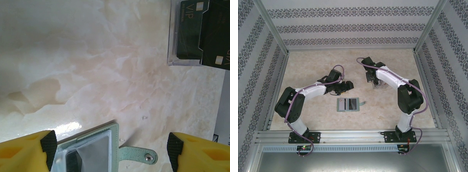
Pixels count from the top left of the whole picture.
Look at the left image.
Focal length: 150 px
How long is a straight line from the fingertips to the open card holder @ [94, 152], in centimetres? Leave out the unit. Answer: 8.4
